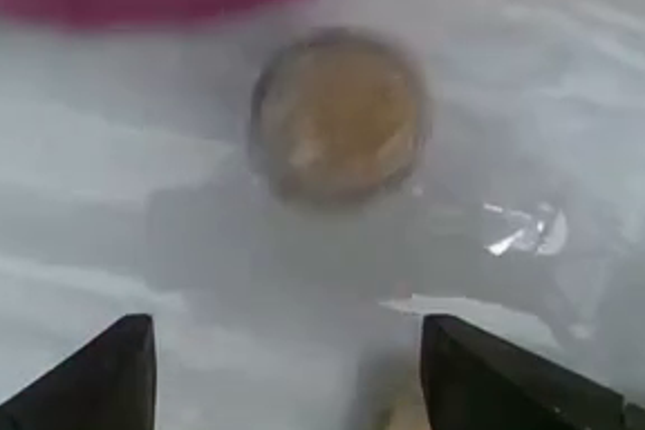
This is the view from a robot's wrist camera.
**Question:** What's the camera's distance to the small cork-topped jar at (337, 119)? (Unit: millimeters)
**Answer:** approximately 153 mm

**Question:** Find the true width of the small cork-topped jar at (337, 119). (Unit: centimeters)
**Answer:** approximately 3.7 cm

